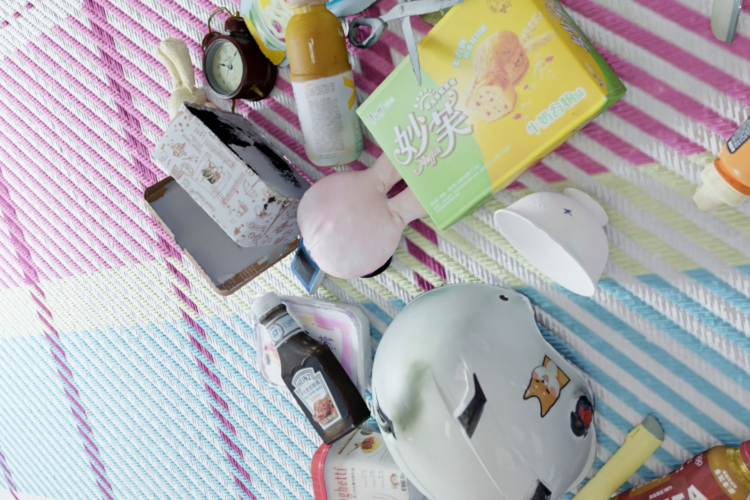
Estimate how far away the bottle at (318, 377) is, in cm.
78.0
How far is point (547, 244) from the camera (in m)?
0.57
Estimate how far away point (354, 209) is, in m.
0.68
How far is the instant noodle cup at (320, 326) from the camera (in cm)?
83.0
